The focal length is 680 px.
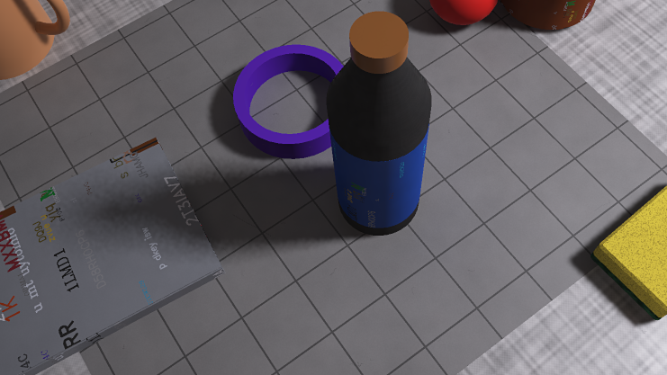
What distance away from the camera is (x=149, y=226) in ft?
1.65

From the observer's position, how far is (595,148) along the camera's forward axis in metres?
0.52

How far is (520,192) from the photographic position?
20.14 inches

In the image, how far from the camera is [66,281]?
489 millimetres

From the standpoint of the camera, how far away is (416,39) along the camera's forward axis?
1.902ft

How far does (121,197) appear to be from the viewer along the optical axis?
516 millimetres

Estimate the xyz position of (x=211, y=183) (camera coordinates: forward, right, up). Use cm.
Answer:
(53.1, -9.5, 0.4)

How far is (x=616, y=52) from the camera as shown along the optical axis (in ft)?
1.84

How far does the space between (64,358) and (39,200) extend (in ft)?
0.40

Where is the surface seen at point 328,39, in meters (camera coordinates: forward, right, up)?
(0.585, -0.004, 0.129)

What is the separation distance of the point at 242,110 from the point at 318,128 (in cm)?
6.2

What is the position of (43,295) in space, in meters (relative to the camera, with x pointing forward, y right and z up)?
(0.485, -0.204, -0.076)

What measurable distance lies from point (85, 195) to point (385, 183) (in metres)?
0.24

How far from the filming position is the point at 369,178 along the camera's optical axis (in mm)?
419

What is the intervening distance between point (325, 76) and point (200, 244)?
0.17 m

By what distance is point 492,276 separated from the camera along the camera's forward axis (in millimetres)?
484
